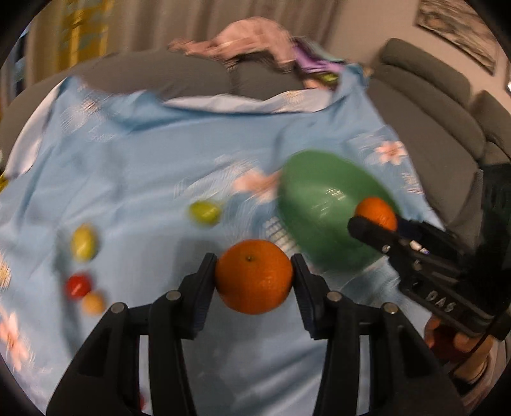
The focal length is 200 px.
Input: If x were measured rightward from the left edge, which of the blue floral cloth located at (134, 179) and the image centre would have the higher x, the centre or the object?
Output: the centre
Input: Looking at this photo's reflection in a mirror, which side of the picture is the blue floral cloth located at (134, 179) on, left or right?
Output: right
